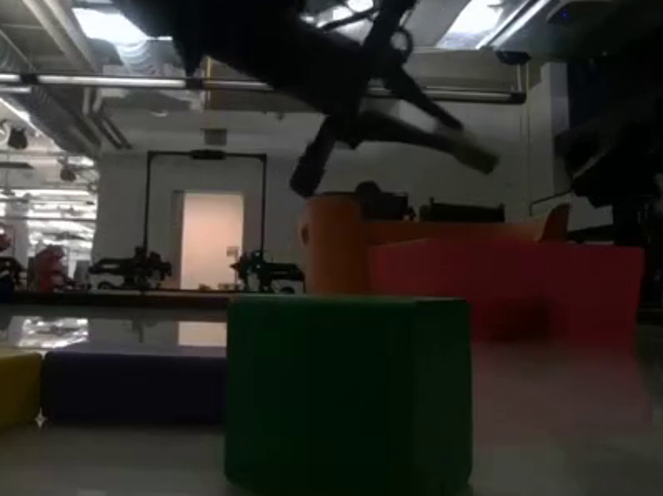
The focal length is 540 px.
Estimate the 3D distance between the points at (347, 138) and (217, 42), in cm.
12.0
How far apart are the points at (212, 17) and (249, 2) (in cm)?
2.9
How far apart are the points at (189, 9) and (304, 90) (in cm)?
11.4
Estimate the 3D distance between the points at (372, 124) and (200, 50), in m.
0.14
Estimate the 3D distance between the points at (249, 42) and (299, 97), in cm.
5.4
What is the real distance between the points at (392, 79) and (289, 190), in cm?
11.2
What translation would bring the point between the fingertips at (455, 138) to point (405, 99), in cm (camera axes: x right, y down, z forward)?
-4.5, -2.4, -2.4
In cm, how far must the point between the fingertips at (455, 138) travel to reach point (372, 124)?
7.0
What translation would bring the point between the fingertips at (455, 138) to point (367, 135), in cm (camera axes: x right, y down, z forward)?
-7.0, 0.0, -1.4
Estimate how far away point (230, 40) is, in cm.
39.6
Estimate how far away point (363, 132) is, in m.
0.40
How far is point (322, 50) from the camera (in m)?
0.39
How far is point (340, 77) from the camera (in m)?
0.39
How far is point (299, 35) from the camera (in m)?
0.38
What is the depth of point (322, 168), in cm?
41.0
